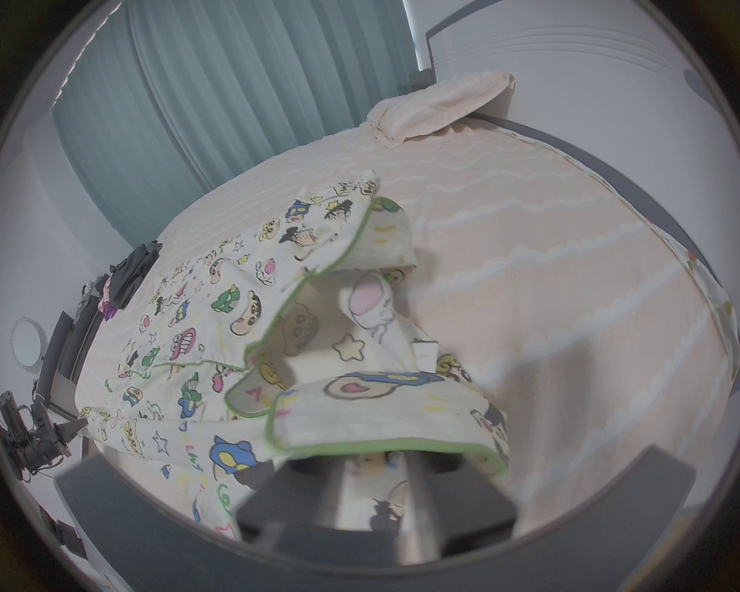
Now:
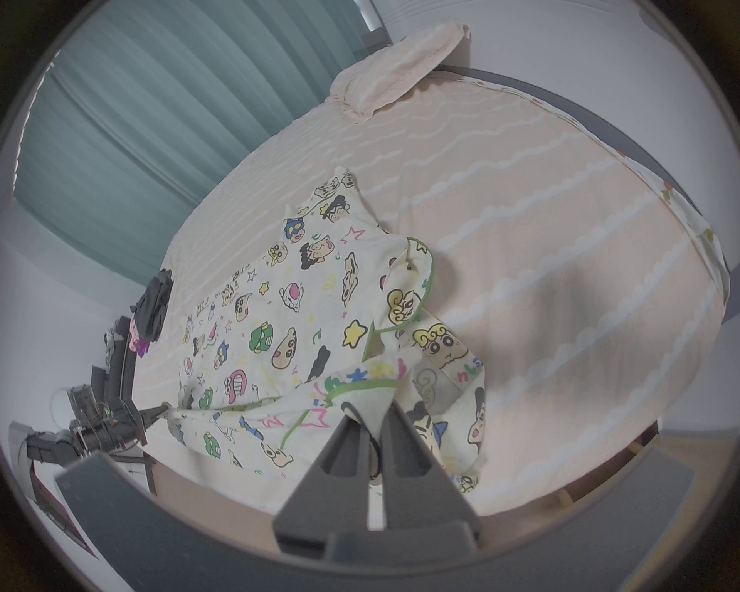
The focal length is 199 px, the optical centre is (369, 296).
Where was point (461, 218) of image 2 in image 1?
[486, 253]
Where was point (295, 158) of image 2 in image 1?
[315, 165]
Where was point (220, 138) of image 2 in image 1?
[251, 134]
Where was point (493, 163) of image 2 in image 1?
[525, 205]
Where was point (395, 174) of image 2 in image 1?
[414, 195]
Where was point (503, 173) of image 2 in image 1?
[535, 216]
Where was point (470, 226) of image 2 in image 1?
[496, 263]
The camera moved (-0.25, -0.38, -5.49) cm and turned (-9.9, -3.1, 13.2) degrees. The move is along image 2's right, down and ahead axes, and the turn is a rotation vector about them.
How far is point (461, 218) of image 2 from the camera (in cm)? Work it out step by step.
Match in image 1: (486, 253)
Lens distortion: too large to triangulate
Depth by eye ~ 20.2 cm
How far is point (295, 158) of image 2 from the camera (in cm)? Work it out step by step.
Match in image 1: (315, 165)
Lens distortion: too large to triangulate
Depth by eye ~ 49.1 cm
